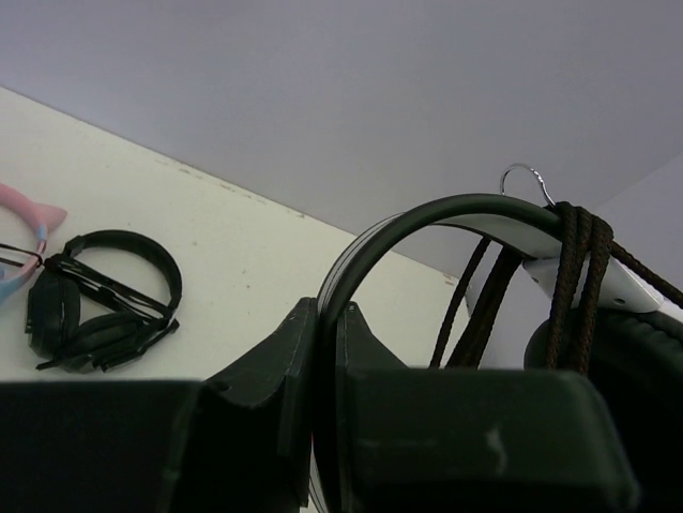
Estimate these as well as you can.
> Which is the closer of the two, the point at (x=329, y=19) or the point at (x=270, y=367)? Reply in plain English.
From the camera's viewpoint, the closer of the point at (x=329, y=19) and the point at (x=270, y=367) is the point at (x=270, y=367).
> Next, the distance between the point at (x=526, y=412) and the point at (x=552, y=280). No need to be exact. Reply in plain English.
As the crow flies, the point at (x=526, y=412) to the point at (x=552, y=280) is 6 in.
> the point at (x=109, y=39) or the point at (x=552, y=280) nearer to camera
Reply in plain English.
Of the two, the point at (x=109, y=39) and the point at (x=552, y=280), the one nearest the camera is the point at (x=552, y=280).
> Estimate the distance from the camera to the point at (x=307, y=255). No need to be exact. Reply in plain English.
The range from the camera to the point at (x=307, y=255) is 31 in.
> How far do you reckon the point at (x=329, y=19) is from the point at (x=307, y=255)? No need to be exact. Reply in plain English.
The distance separating the point at (x=329, y=19) and the point at (x=307, y=255) is roughly 15 in.
> Of the two, the point at (x=488, y=17) and the point at (x=526, y=412), which is closest to the camera? Reply in plain English.
Looking at the point at (x=488, y=17) and the point at (x=526, y=412), the camera sits closer to the point at (x=526, y=412).
> Please compute the straight-line distance between the point at (x=109, y=39) and the point at (x=488, y=17). No need to be exact. Reply in plain English.
The segment joining the point at (x=109, y=39) and the point at (x=488, y=17) has a length of 20 in.
